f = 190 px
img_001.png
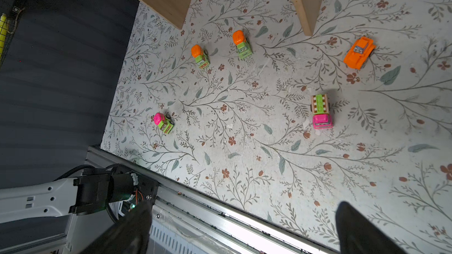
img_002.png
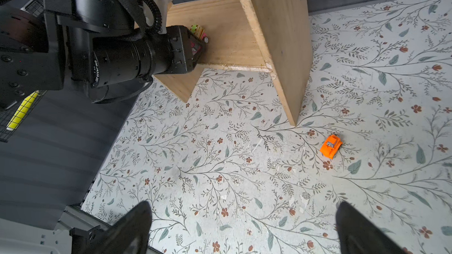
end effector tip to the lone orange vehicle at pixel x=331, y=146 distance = 34.0 centimeters
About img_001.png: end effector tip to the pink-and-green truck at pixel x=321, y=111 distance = 23.6 centimeters
